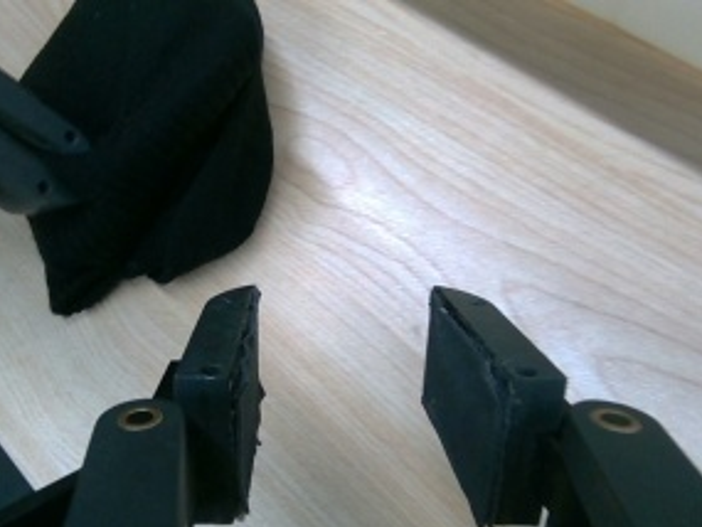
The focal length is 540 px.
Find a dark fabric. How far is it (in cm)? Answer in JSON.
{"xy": [144, 70], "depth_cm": 15.4}
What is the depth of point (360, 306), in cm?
15.0
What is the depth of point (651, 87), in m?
0.145
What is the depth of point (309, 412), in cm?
14.7
